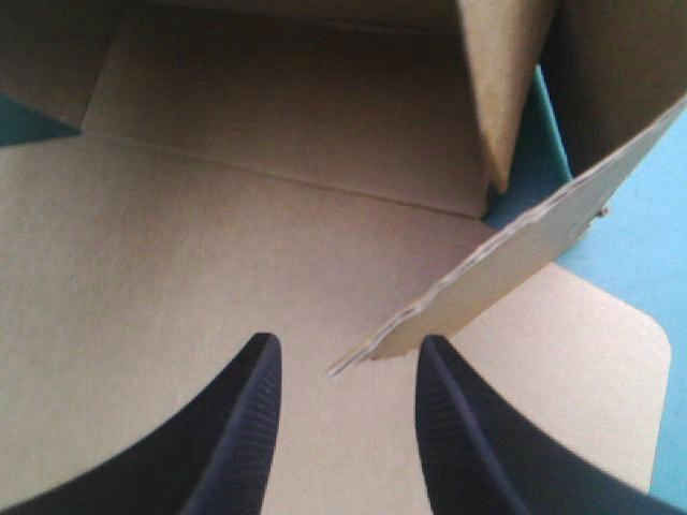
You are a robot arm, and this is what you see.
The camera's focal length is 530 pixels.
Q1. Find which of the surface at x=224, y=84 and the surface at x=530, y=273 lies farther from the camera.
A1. surface at x=224, y=84

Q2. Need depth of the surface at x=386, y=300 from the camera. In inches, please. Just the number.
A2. 11.2

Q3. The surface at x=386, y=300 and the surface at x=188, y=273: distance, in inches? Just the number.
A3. 4.8

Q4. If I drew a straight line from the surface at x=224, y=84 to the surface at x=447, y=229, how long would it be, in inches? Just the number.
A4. 6.7

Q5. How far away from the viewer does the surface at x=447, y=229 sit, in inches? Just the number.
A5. 11.1

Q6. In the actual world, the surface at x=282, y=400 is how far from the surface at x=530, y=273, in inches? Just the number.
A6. 5.7

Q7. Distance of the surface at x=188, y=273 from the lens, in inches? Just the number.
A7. 12.6

